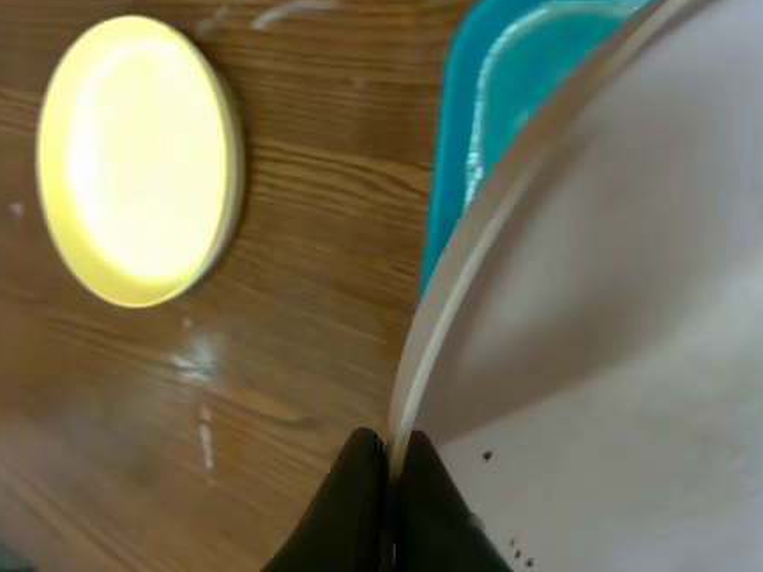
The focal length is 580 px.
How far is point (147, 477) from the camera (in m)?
0.433
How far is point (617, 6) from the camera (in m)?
0.242
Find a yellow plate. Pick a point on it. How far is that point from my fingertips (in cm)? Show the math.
Where the fingertips would meet: at (383, 459), depth ≈ 9.5 cm
Yellow plate: at (142, 161), depth ≈ 39.1 cm
Ahead = object depth − fingertip depth = 39.1 − 9.5 = 29.6 cm
Right of the fingertips ≈ -16.8 cm
Down from the fingertips ≈ -9.8 cm
Distance = √(ahead² + right² + down²) = √(29.6² + (-16.8)² + (-9.8)²) = 35.4 cm
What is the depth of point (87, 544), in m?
0.480
